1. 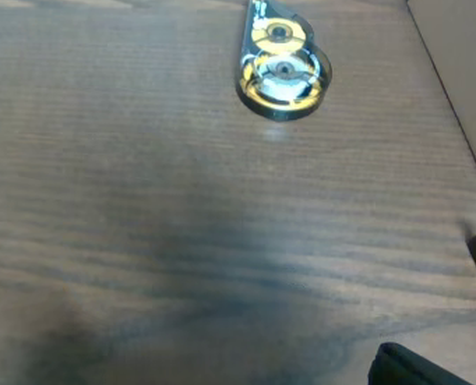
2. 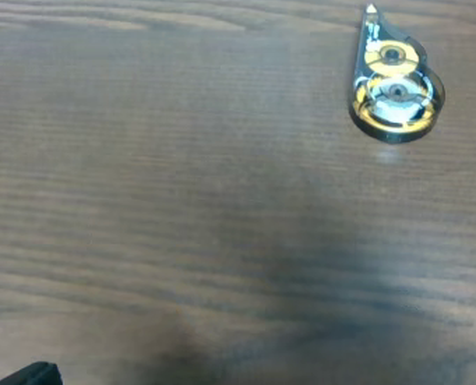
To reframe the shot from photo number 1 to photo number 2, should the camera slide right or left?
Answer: left
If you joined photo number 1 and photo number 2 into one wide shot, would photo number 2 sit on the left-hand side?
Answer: yes
